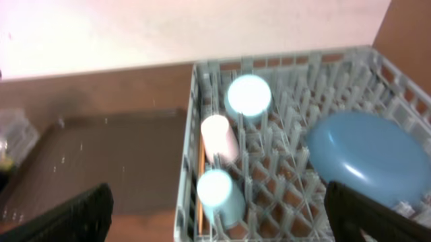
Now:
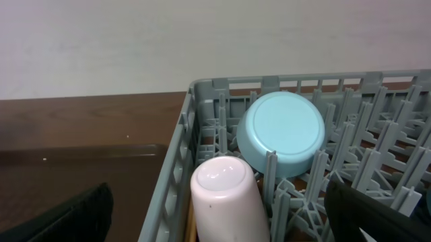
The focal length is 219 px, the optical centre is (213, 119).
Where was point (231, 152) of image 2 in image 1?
[222, 109]
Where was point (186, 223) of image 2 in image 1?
[199, 148]
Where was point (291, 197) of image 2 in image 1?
[252, 133]
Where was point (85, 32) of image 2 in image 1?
[106, 21]
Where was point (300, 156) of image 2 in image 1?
[257, 113]
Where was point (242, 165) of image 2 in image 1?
[225, 120]
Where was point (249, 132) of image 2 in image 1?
[229, 101]
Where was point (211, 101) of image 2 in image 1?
[207, 75]
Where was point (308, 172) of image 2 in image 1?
[261, 121]
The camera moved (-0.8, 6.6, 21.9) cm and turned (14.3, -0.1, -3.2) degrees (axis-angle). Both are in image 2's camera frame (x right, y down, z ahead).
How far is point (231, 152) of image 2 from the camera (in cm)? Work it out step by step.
Match in image 1: (222, 109)
Lens distortion: small
With the camera's turn undone = (222, 109) rotated by (-14.3, 0.1, 3.2) degrees = (222, 165)
Disparity in y = 165 - 152 = 13 px
Pixels from centre = 165 - 119 = 46 px
Depth = (focal length · move down - pixels from centre · move ahead) / disparity = (219 · 6.6 - 46 · 21.9) / 13 = (1445.4 - 1007.4) / 13 = 438 / 13 = 33.7 cm
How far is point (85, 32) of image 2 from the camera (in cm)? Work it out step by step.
Match in image 1: (106, 21)
Lens distortion: small
With the camera's turn undone = (106, 21) rotated by (-14.3, 0.1, 3.2) degrees = (118, 76)
Disparity in y = 76 - 32 = 44 px
Pixels from centre = 76 - 119 = -43 px
Depth = (focal length · move down - pixels from centre · move ahead) / disparity = (219 · 6.6 - (-43) · 21.9) / 44 = (1445.4 - (-941.7)) / 44 = 2387.1 / 44 = 54.3 cm
